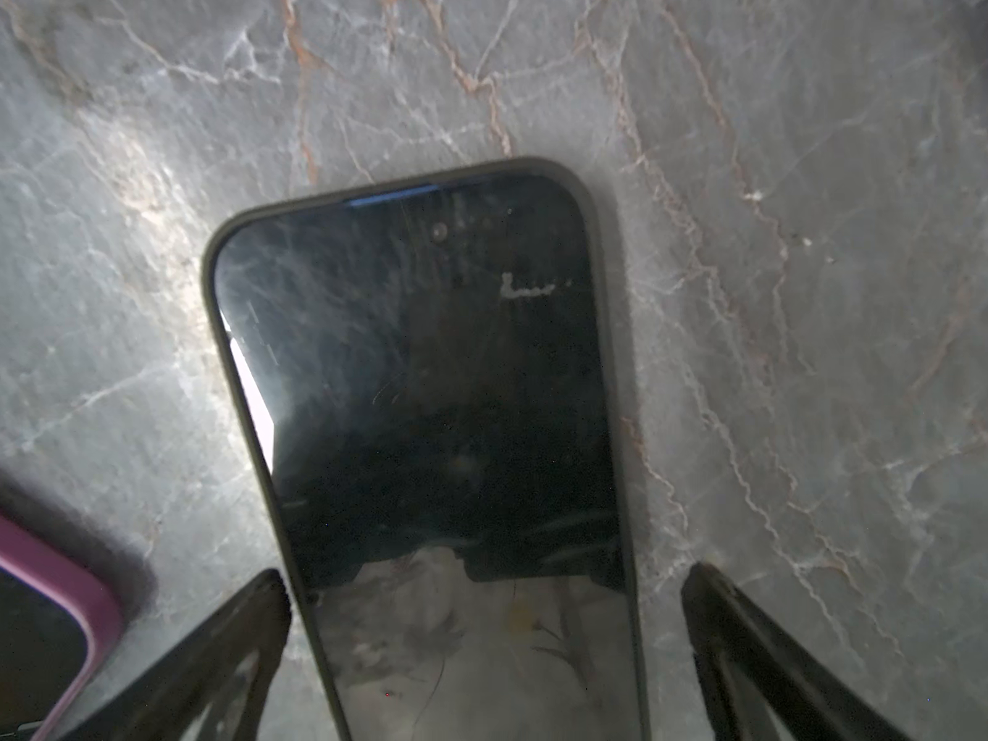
(1) What direction, left or right, puts the gripper in line with the black phone near column 404, row 304?
1: right 2: left
Solution: 2
(2) Which side of the fingers is the purple phone case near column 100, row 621 on, and how far over?
1: 8.3 centimeters to the right 2: 8.3 centimeters to the left
Solution: 2
(3) From this vantage point, how far off is the purple phone case?
1: 18.4 centimeters 2: 37.1 centimeters 3: 9.1 centimeters
Solution: 3
(4) What is the remaining forward travel for the fingers to reach the black phone near column 404, row 304? [cm]
Solution: 1.4 centimeters
